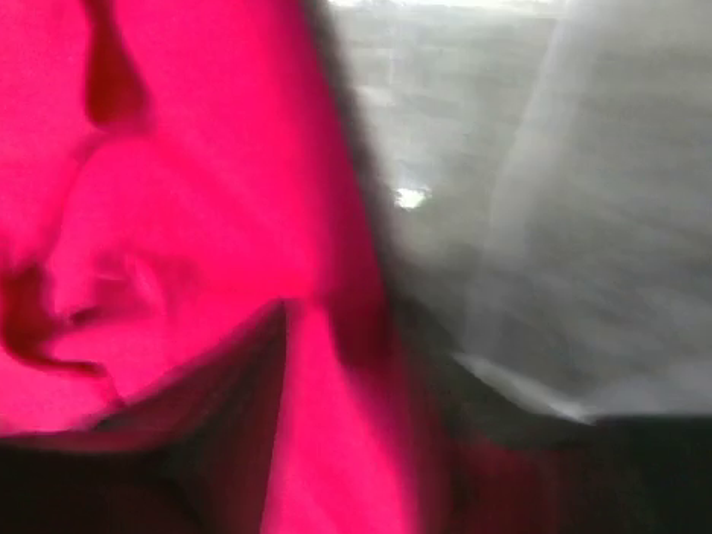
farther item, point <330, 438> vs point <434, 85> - point <330, 438>
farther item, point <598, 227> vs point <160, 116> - point <160, 116>
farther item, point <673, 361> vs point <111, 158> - point <111, 158>
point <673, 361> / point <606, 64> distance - 59 millimetres
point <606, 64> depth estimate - 101 millimetres
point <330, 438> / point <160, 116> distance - 96 millimetres
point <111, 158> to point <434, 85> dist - 93 millimetres
